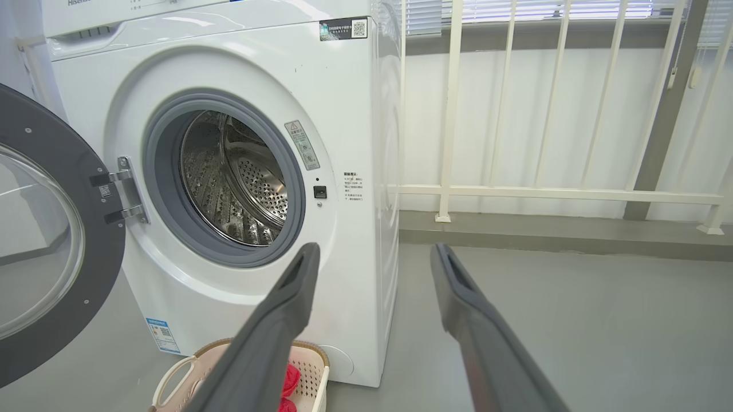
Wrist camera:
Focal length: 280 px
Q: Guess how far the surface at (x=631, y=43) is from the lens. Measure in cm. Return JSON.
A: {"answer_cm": 108.2}
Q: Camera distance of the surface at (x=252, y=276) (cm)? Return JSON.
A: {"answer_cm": 60.2}
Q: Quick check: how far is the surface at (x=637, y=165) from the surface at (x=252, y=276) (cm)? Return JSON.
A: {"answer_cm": 164.5}
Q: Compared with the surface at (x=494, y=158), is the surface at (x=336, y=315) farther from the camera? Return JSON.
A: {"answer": false}
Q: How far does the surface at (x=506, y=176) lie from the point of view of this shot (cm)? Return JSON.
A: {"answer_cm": 138.7}
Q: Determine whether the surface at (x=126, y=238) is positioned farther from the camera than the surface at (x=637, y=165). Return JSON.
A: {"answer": false}
